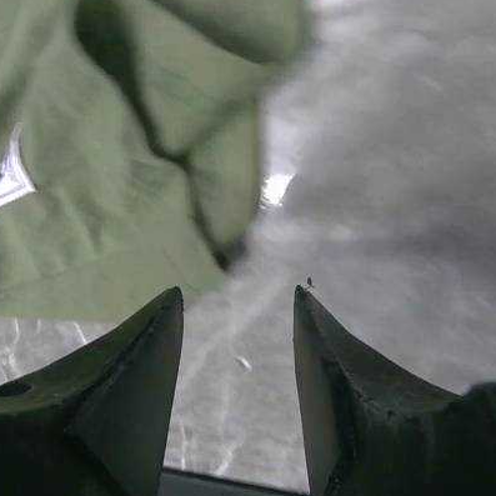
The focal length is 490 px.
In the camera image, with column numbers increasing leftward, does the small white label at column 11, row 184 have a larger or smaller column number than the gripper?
Larger.
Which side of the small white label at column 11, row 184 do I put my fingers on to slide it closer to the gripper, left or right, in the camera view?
Left.
